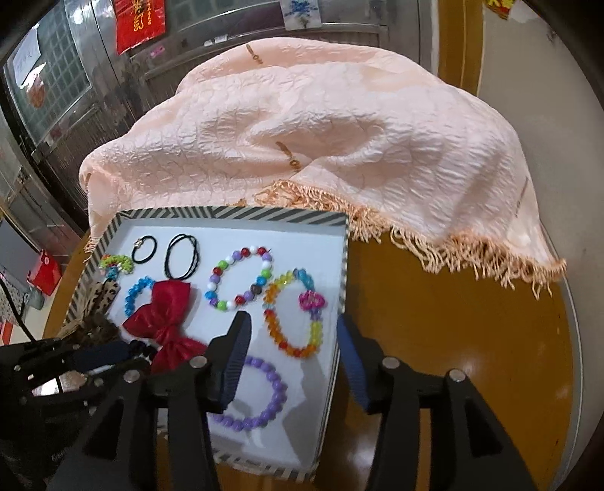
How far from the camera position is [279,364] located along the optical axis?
0.587 ft

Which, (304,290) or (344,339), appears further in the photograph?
(304,290)

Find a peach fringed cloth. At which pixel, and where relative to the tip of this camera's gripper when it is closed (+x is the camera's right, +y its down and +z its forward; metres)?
(339, 132), offset (0.049, -0.167, 0.082)

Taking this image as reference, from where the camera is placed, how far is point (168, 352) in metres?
0.174

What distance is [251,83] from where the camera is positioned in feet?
0.955

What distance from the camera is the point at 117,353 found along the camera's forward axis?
140 millimetres

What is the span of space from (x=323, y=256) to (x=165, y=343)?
175mm

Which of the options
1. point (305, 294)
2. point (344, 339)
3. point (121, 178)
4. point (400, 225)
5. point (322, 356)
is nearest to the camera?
point (344, 339)

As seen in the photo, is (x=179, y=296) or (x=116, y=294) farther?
(x=116, y=294)

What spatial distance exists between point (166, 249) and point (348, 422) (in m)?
0.277

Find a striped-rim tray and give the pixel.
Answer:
(344, 241)

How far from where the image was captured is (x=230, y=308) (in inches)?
8.18

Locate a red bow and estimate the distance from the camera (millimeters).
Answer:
(165,321), 194 millimeters

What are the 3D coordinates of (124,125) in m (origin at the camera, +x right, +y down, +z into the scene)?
(-0.544, -0.432, 0.510)

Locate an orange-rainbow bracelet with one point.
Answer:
[295,321]

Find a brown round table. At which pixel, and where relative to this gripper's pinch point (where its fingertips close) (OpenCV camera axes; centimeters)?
[453,321], offset (15.2, 2.4, 4.5)

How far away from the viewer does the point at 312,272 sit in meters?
0.222

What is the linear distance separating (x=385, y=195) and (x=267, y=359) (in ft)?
0.692

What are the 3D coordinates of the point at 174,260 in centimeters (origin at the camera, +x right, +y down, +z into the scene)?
(-14.1, 0.2, 25.4)

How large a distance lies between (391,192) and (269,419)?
253 millimetres

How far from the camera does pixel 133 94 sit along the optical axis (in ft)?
1.392

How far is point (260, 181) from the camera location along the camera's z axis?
301 millimetres

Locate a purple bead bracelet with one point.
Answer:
(277,393)
